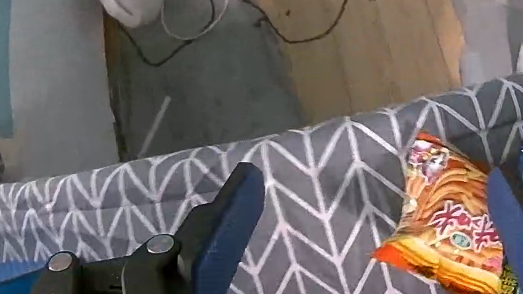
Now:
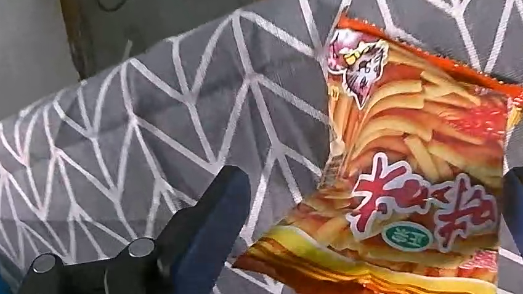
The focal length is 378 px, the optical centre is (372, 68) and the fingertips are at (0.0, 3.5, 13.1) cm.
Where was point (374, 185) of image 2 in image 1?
[446, 214]
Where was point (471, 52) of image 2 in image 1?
[488, 155]
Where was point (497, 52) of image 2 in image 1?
[503, 157]
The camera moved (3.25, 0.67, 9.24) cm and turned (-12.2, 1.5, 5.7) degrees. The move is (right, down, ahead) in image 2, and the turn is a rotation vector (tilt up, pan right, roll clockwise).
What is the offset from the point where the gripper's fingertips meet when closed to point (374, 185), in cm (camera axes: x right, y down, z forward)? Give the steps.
Same point in image 1: (446, 214)
Lens distortion: too large to triangulate
Depth by eye ~ 9.1 cm
Right of the camera = (x - centre x) * depth / focal length = (374 - 372) * 9.1 / 378 = 0.0 cm
Down from the camera = (y - centre y) * depth / focal length = (185 - 68) * 9.1 / 378 = 2.8 cm
Offset = (right, down, depth) - fingertips = (0.0, 2.8, 9.1) - (0.0, 3.5, 13.1) = (0.0, -0.7, -4.0) cm
Would the fingertips close on that exact spot? maybe
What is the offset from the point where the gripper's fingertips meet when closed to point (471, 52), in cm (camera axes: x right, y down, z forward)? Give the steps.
Same point in image 1: (488, 155)
Lens distortion: too large to triangulate
Depth by eye ~ 14.0 cm
Right of the camera = (x - centre x) * depth / focal length = (471 - 372) * 14.0 / 378 = 3.7 cm
Down from the camera = (y - centre y) * depth / focal length = (52 - 68) * 14.0 / 378 = -0.6 cm
Offset = (right, down, depth) - fingertips = (3.7, -0.6, 14.0) - (0.0, 3.5, 13.1) = (3.7, -4.1, 0.9) cm
Would the fingertips close on that exact spot? no
